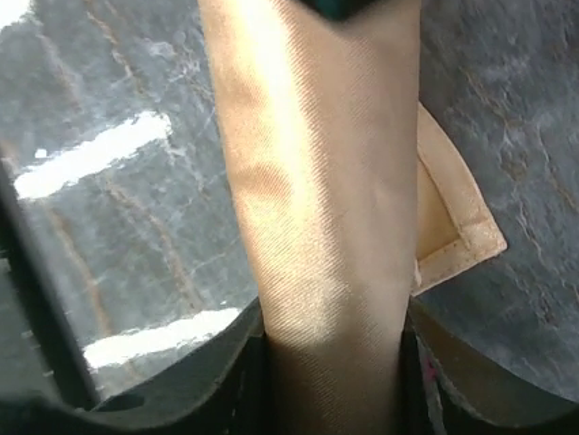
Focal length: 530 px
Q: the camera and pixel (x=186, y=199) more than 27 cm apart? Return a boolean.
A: false
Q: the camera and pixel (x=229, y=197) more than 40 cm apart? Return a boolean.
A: false
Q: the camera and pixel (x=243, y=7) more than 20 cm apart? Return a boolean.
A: false
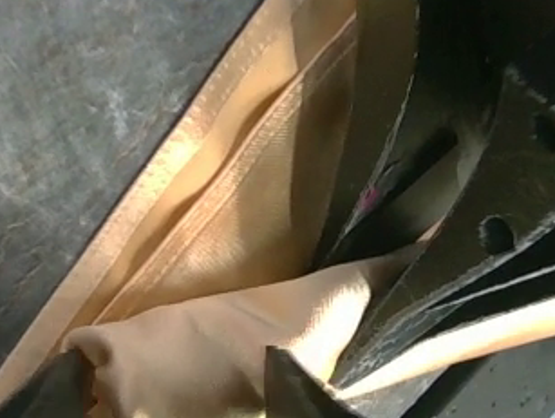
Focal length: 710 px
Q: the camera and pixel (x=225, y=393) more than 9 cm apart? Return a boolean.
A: true
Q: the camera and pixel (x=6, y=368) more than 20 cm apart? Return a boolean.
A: false
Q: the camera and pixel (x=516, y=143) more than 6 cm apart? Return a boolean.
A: true
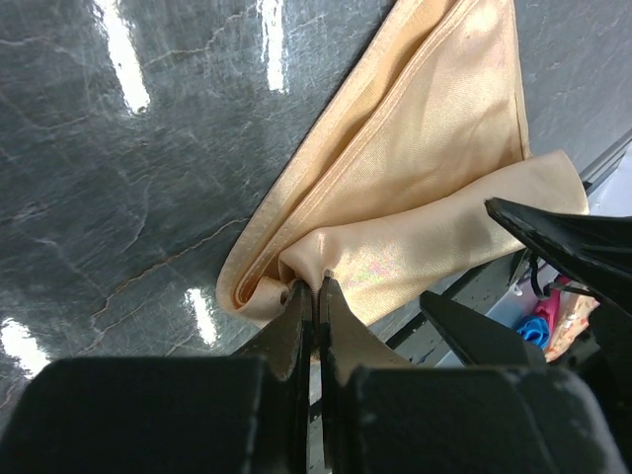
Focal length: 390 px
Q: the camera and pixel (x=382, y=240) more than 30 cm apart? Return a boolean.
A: false
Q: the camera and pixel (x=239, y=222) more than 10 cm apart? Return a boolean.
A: true
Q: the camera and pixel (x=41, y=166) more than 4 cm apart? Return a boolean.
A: true
